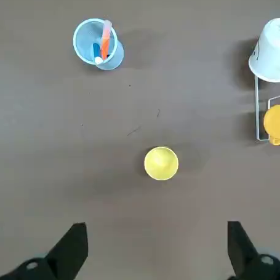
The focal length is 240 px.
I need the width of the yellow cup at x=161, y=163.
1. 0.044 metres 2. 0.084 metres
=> 2.
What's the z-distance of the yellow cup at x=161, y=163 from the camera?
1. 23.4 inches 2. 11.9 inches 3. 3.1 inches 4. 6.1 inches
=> 1.
